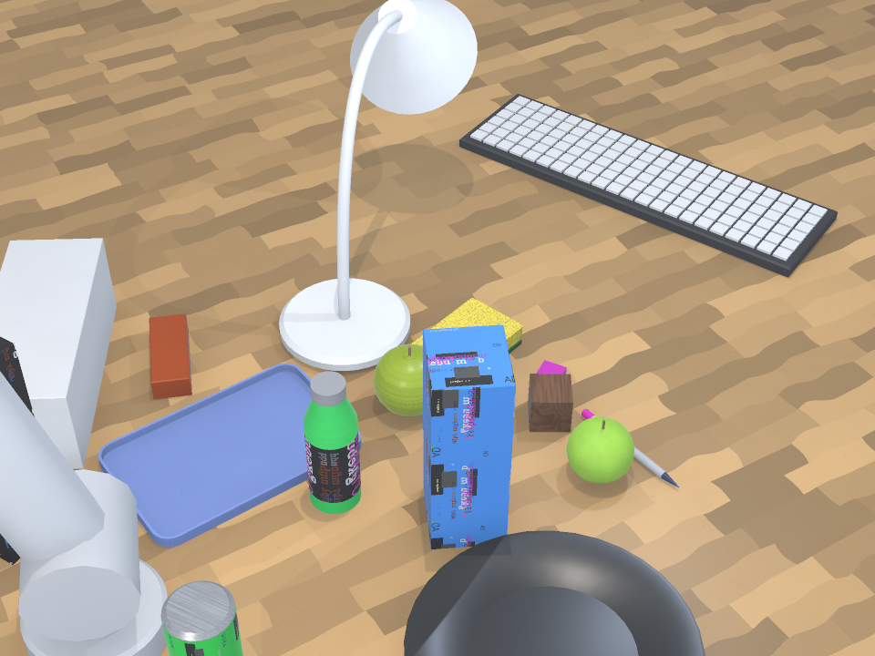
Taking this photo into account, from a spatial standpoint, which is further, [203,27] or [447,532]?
[203,27]

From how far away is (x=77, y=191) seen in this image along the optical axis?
157.0 cm

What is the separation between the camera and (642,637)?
109.6cm

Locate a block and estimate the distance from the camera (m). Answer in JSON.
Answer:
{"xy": [550, 403], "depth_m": 1.254}

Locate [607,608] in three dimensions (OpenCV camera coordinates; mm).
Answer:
(142, 234, 1121)

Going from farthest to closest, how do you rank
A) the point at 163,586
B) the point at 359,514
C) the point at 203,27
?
the point at 203,27
the point at 359,514
the point at 163,586

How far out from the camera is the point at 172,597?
0.967 meters

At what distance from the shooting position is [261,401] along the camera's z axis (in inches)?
51.37

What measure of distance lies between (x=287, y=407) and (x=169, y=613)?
368 millimetres

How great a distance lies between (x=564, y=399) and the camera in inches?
49.49

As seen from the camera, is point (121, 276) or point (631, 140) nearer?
point (121, 276)

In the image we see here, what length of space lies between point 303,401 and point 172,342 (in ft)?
0.490

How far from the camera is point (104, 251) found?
4.456ft

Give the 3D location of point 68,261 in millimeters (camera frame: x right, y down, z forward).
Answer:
(-364, -66, 1324)

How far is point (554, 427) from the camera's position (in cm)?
127.6

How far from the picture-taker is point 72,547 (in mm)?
987

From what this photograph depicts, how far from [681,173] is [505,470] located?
601 mm

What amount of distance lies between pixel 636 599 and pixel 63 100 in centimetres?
102.3

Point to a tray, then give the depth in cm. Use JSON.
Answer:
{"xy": [215, 456], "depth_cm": 125.0}
